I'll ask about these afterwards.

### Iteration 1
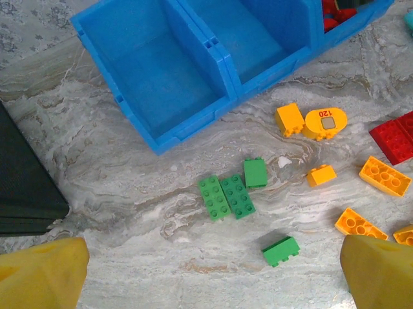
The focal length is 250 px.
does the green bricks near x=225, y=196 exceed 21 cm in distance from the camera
yes


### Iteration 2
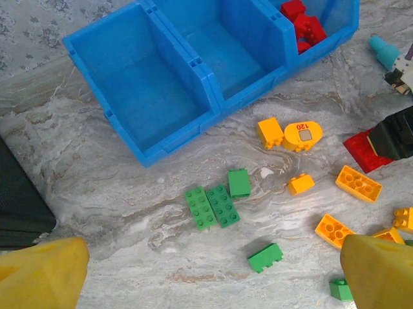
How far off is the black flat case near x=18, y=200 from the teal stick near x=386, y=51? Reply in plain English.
I get 66.5 cm.


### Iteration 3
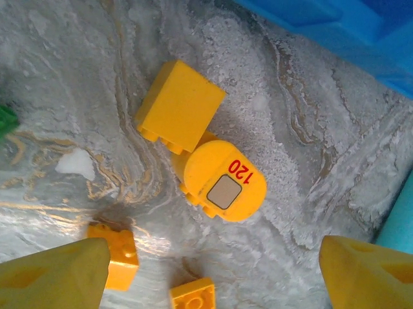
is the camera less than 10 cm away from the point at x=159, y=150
no

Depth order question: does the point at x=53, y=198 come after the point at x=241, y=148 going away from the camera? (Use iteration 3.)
no

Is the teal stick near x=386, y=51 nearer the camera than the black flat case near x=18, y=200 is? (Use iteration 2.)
no


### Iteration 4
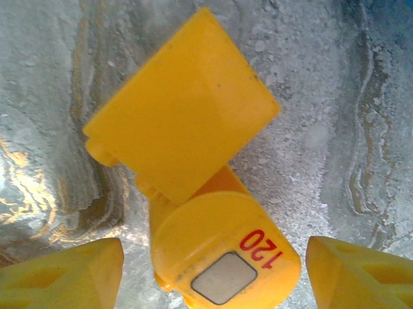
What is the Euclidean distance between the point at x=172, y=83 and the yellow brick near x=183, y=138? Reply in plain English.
I'd say 1.3 cm.


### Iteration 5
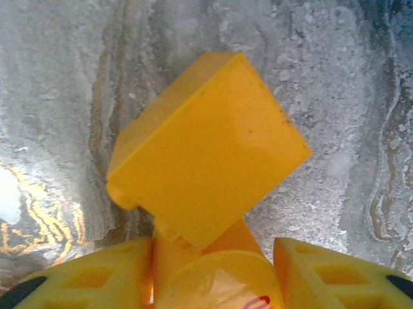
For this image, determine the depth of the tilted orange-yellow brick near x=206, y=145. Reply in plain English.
Roughly 5.6 cm from the viewpoint.


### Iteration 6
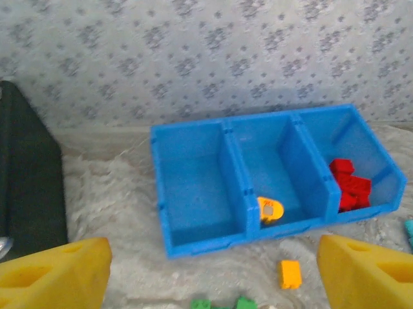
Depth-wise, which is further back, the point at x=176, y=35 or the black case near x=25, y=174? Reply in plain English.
The point at x=176, y=35 is further.

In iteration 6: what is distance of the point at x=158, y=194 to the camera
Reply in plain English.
The depth is 42.2 cm.

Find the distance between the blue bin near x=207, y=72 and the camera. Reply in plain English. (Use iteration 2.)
The depth is 37.1 cm.

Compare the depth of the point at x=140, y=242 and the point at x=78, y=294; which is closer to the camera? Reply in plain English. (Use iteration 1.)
The point at x=78, y=294 is closest.

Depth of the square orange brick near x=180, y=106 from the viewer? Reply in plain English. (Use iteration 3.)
Roughly 13.1 cm from the viewpoint.

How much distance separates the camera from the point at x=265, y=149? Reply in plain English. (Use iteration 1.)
About 41.7 cm from the camera.

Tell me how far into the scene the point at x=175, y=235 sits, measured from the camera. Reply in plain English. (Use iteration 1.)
39.6 cm, roughly.

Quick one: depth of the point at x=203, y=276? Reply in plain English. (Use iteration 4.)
8.1 cm from the camera.

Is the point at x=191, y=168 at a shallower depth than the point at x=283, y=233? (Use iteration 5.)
yes

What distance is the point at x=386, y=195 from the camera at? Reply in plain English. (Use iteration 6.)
49.9 cm.

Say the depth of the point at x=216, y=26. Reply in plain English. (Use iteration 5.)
Around 7.6 cm.

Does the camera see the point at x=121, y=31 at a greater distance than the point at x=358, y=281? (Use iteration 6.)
yes

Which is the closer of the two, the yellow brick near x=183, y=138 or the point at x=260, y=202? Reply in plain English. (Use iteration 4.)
The yellow brick near x=183, y=138 is closer to the camera.

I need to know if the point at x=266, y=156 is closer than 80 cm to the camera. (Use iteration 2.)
yes

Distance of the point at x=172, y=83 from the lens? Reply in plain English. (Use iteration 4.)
Its depth is about 5.7 cm.

